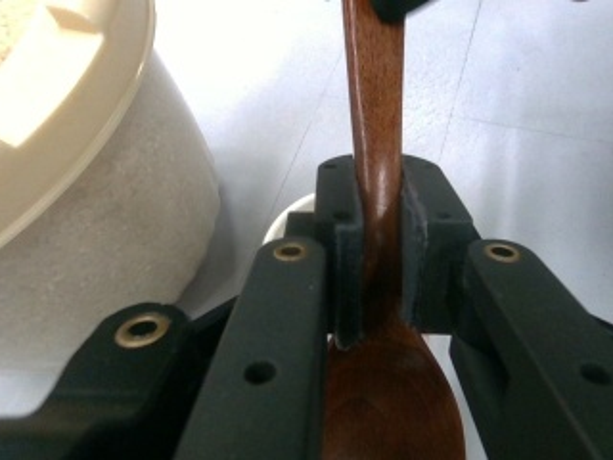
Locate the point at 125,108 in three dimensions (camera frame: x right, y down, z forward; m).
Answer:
(-0.056, -0.038, 0.134)

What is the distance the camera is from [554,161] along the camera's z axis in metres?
0.239

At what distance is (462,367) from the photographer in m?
0.079

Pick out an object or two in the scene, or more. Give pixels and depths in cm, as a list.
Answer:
- dark wooden spoon [374,144]: 9.6 cm

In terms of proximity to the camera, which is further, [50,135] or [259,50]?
[259,50]

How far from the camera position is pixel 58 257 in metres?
0.150

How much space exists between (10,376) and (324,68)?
0.277 metres

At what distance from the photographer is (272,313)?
2.61 inches

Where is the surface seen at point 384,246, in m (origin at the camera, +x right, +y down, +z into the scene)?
(0.020, 0.004, 0.104)

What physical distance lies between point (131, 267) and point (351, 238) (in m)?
0.128

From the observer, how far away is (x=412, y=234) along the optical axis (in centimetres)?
9.4

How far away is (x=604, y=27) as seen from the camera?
0.918 feet

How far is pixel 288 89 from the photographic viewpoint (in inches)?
12.01

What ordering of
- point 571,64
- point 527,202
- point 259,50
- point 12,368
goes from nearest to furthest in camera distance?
point 12,368
point 527,202
point 571,64
point 259,50

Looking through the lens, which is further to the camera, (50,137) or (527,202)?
(527,202)

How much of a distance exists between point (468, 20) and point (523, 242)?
0.621 feet

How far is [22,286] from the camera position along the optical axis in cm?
14.6

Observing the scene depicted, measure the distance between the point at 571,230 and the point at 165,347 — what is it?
0.229 metres
